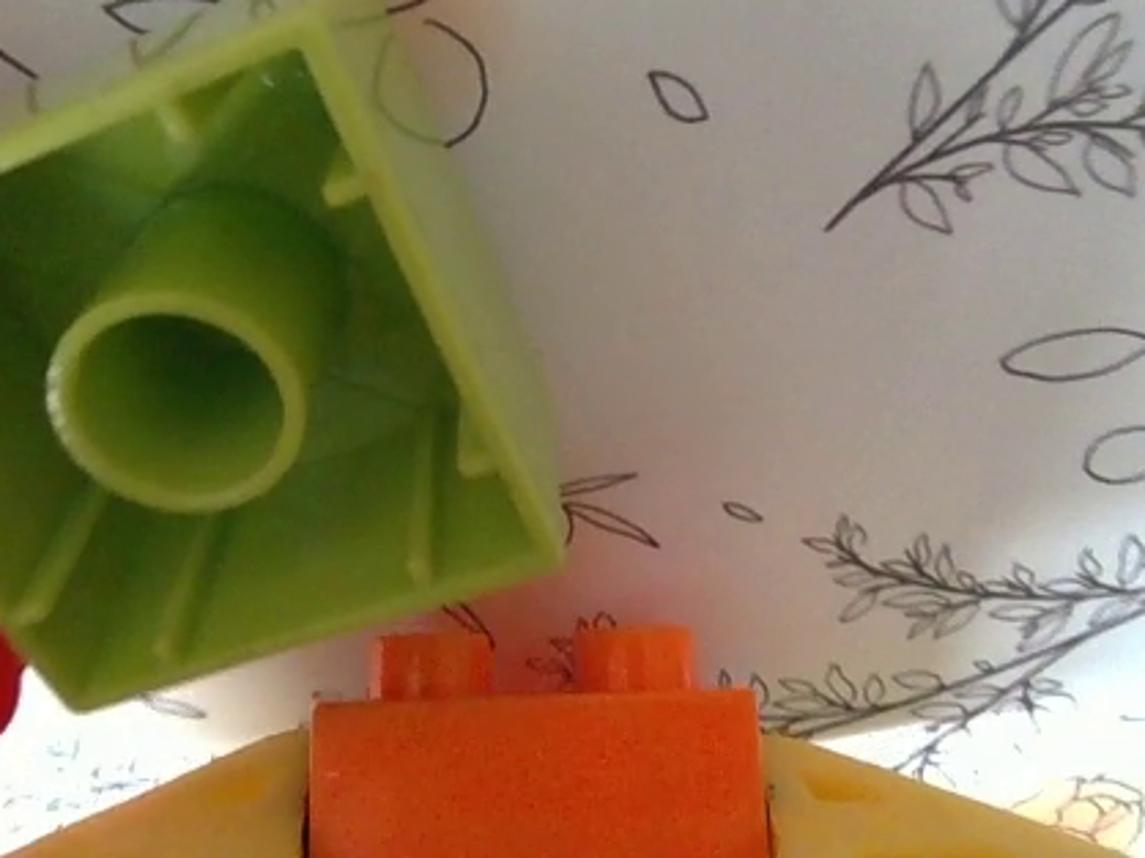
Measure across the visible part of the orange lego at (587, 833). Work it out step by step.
Actual span ≈ 3.2 cm
Edge pixels: (305, 833), (771, 833)
Span in pixels = 771 - 305 = 466 px
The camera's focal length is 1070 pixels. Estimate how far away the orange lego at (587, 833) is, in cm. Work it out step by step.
Depth = focal length * actual span / span in pixels = 1070 * 3.2 / 466 = 7.3 cm
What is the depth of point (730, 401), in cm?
8.1
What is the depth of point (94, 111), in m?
0.048
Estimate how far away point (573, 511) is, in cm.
8.6
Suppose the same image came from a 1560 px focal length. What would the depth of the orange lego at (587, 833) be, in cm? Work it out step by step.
Depth = focal length * actual span / span in pixels = 1560 * 3.2 / 466 = 10.7 cm
